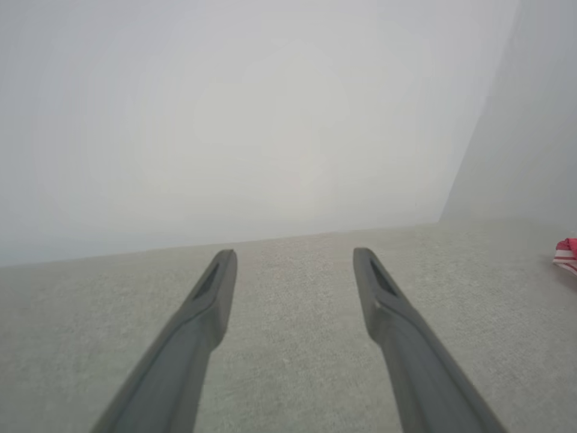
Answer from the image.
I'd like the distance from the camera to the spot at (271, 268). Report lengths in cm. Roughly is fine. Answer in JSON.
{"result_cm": 30}

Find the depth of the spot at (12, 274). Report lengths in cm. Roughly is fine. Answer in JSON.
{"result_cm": 29}

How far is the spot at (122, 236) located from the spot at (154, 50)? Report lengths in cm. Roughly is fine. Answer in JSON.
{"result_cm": 28}

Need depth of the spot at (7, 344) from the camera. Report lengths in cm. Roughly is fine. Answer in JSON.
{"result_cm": 22}

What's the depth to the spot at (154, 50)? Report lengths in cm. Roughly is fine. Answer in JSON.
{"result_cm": 38}

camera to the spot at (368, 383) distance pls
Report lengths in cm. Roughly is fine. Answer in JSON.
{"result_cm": 20}

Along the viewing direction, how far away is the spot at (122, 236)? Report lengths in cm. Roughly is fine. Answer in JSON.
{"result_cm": 48}

